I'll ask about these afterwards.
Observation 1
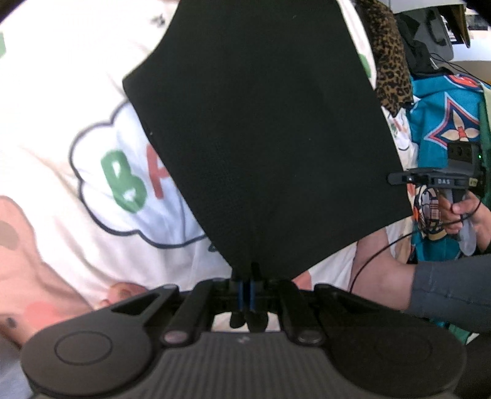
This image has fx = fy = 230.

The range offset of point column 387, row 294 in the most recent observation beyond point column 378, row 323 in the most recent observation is 242 millimetres.
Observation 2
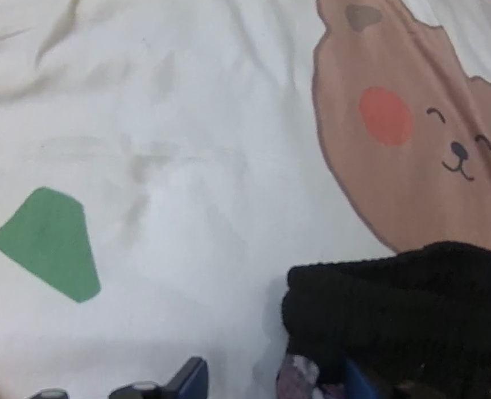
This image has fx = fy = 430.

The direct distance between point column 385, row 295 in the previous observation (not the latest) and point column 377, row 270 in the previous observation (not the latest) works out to 47 millimetres.
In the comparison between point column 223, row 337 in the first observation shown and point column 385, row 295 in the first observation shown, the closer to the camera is point column 223, row 337 in the first observation shown.
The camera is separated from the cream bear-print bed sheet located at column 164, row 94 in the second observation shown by 188 millimetres.
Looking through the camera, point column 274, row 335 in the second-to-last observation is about 60 millimetres away.
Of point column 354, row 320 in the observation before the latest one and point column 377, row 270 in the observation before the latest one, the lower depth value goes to point column 354, row 320 in the observation before the latest one.
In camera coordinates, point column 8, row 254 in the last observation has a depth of 150 millimetres.
